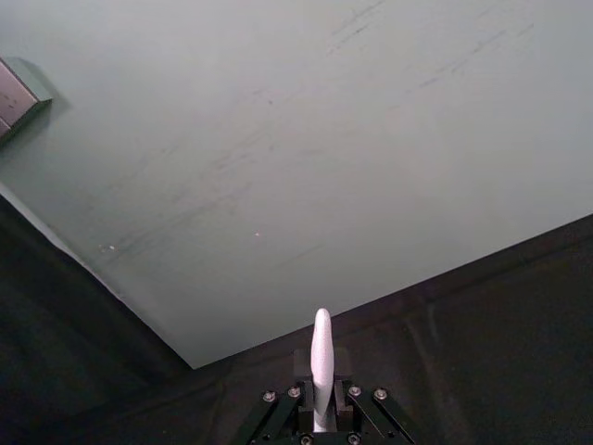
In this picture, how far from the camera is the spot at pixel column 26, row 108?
about 0.654 m

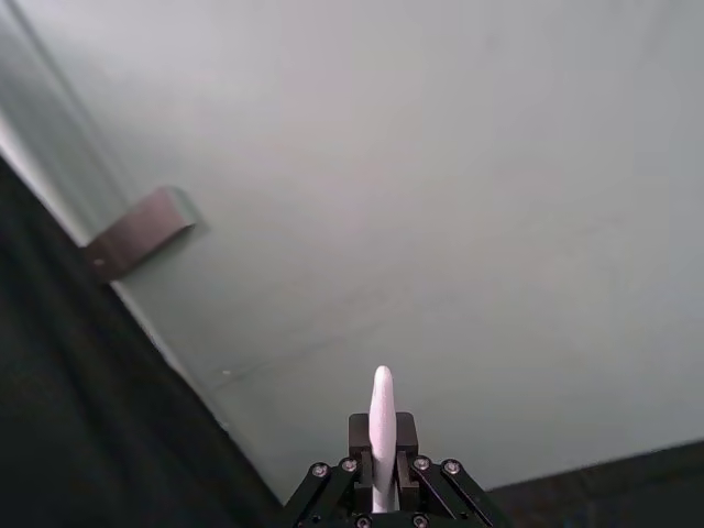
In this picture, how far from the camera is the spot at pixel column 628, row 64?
about 0.574 m

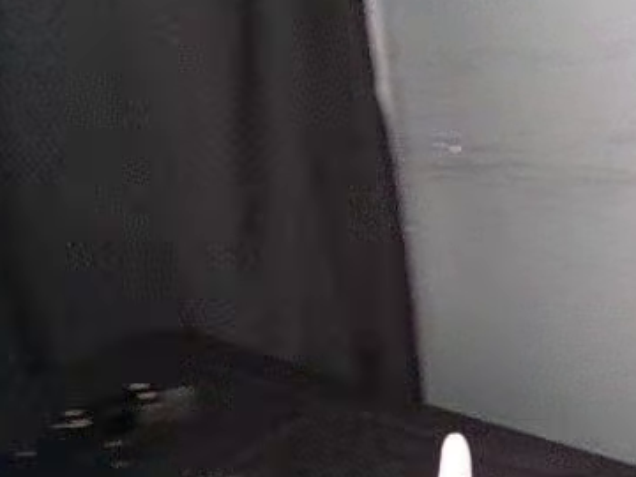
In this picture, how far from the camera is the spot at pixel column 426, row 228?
about 0.944 m

